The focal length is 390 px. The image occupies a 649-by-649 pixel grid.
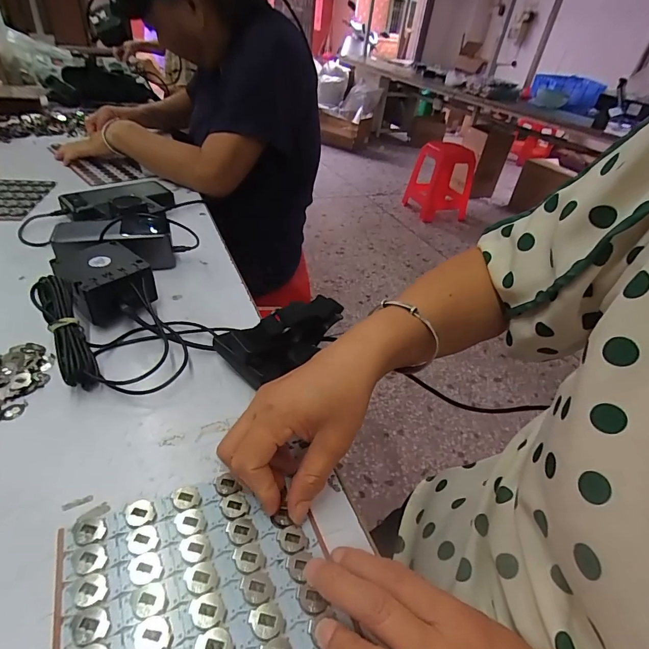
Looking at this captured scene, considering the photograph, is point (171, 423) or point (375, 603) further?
point (171, 423)

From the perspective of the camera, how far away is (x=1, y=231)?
1.749ft

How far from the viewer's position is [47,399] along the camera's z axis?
1.098 feet

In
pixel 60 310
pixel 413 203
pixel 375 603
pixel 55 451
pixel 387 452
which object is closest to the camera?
pixel 375 603

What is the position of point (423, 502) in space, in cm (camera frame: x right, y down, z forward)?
(10.0, 18.1, 39.4)

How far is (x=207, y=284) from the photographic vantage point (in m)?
0.497

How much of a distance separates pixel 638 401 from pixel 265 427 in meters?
0.204

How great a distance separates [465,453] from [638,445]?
3.739 ft

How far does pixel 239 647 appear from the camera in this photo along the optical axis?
0.716ft

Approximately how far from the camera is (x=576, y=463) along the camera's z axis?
0.675 ft

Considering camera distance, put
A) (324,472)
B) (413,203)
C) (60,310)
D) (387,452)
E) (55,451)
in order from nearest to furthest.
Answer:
1. (324,472)
2. (55,451)
3. (60,310)
4. (387,452)
5. (413,203)

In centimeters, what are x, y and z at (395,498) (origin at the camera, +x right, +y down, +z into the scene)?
(19.2, 47.2, 105.7)

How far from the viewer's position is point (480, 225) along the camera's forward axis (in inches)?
101.34

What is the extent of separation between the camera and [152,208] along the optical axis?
569 mm

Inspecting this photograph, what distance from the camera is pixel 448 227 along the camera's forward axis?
254.3 cm

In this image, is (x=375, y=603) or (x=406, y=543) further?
(x=406, y=543)

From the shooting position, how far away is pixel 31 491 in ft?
0.903

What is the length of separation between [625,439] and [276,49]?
85.3 cm

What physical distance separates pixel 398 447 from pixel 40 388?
106.2cm

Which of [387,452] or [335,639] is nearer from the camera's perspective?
[335,639]

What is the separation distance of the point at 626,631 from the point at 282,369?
0.266 metres

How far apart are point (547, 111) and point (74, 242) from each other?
2680 millimetres

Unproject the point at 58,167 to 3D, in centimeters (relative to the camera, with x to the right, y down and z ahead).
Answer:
(-51.3, -30.3, 75.2)
